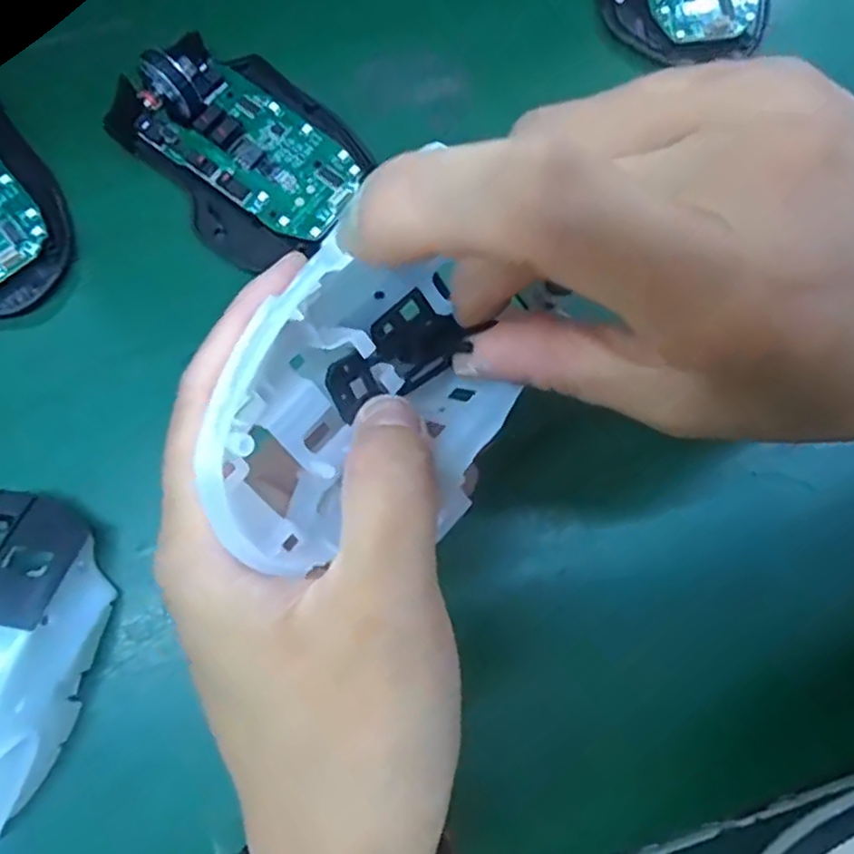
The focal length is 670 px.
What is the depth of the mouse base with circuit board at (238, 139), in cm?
27.0
